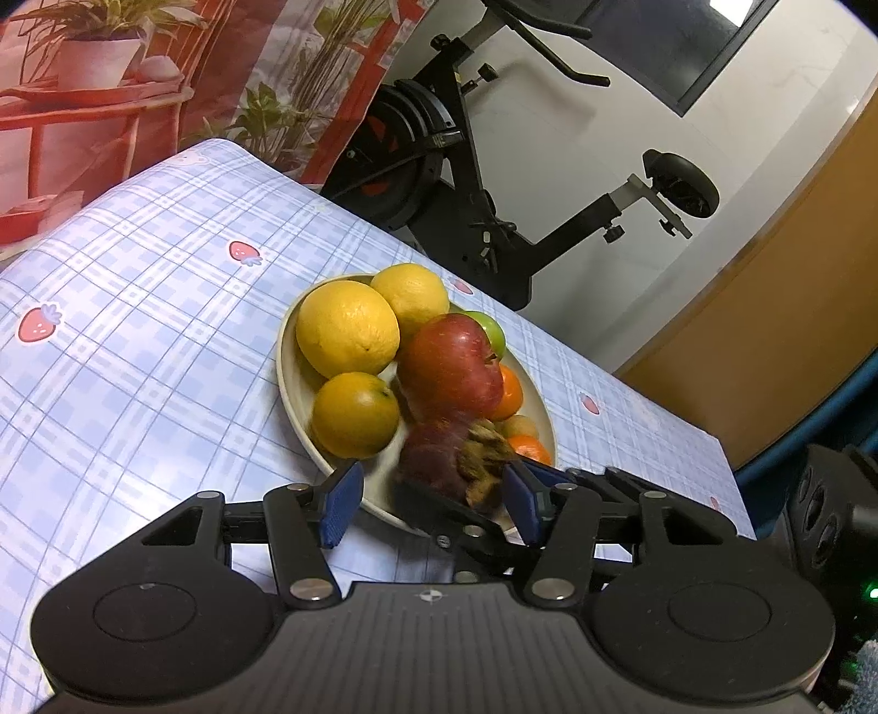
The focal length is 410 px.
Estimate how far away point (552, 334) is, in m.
1.323
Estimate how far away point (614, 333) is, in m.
1.192
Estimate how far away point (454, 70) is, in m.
0.844
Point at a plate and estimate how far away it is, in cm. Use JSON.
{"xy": [300, 380], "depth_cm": 20.5}
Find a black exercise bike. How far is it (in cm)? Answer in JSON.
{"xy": [385, 177], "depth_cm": 104.5}
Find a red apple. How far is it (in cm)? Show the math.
Position in the image: (446, 368)
Opposite edges: (397, 368), (499, 364)
Size in pixels = √((499 - 397)² + (368 - 364)²) = 102 px
Real size ≈ 5.8 cm
Distance = focal length · real size / size in pixels = 410 · 5.8 / 102 = 23.3 cm
